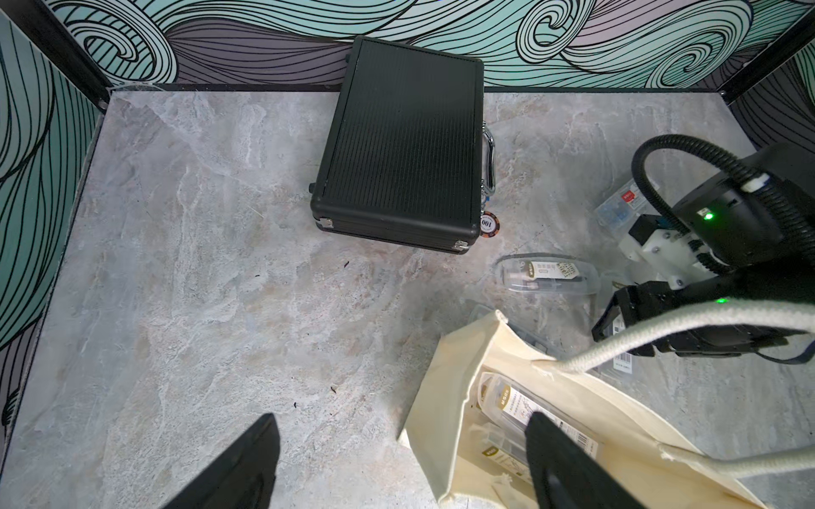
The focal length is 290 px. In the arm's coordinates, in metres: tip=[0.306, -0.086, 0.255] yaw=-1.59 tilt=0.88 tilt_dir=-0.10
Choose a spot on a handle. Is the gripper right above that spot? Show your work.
Handle: pixel (490, 179)
Where the gripper would land: (379, 399)
Error right in the picture ≈ 0.164 m
Error up in the picture ≈ 0.294 m
Picture right, in the arm's axes = (cos(yaw), sin(yaw)) = (cos(-1.59), sin(-1.59)) = (-0.019, -1.000)
Picture up, in the arm's axes = (-sin(yaw), cos(yaw)) = (1.000, -0.019)
Move = error right × picture right + error up × picture up = 0.164 × (-0.019, -1.000) + 0.294 × (1.000, -0.019) = (0.291, -0.170) m
New position = tip + move = (0.306, -0.086) + (0.291, -0.170) = (0.597, -0.256) m
Length of the move = √(0.291² + (-0.170)²) = 0.337 m
Lined up (within 0.02 m)? 0.337 ≥ 0.02, so no
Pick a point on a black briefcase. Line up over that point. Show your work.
Black briefcase: pixel (397, 188)
Where the gripper would land: (379, 399)
Error right in the picture ≈ 0.013 m
Error up in the picture ≈ 0.225 m
Picture right, in the arm's axes = (cos(yaw), sin(yaw)) = (cos(-1.59), sin(-1.59)) = (-0.019, -1.000)
Picture up, in the arm's axes = (-sin(yaw), cos(yaw)) = (1.000, -0.019)
Move = error right × picture right + error up × picture up = 0.013 × (-0.019, -1.000) + 0.225 × (1.000, -0.019) = (0.225, -0.017) m
New position = tip + move = (0.306, -0.086) + (0.225, -0.017) = (0.531, -0.103) m
Length of the move = √(0.225² + (-0.017)²) = 0.226 m
Lined up to begin with (within 0.02 m)? 0.226 ≥ 0.02, so no
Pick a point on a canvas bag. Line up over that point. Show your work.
Canvas bag: pixel (666, 485)
Where the gripper would land: (379, 399)
Error right in the picture ≈ 0.249 m
Error up in the picture ≈ -0.062 m
Picture right, in the arm's axes = (cos(yaw), sin(yaw)) = (cos(-1.59), sin(-1.59)) = (-0.019, -1.000)
Picture up, in the arm's axes = (-sin(yaw), cos(yaw)) = (1.000, -0.019)
Move = error right × picture right + error up × picture up = 0.249 × (-0.019, -1.000) + (-0.062) × (1.000, -0.019) = (-0.067, -0.248) m
New position = tip + move = (0.306, -0.086) + (-0.067, -0.248) = (0.239, -0.334) m
Length of the move = √((-0.067)² + (-0.248)²) = 0.257 m
Lined up to begin with (within 0.02 m)? 0.257 ≥ 0.02, so no
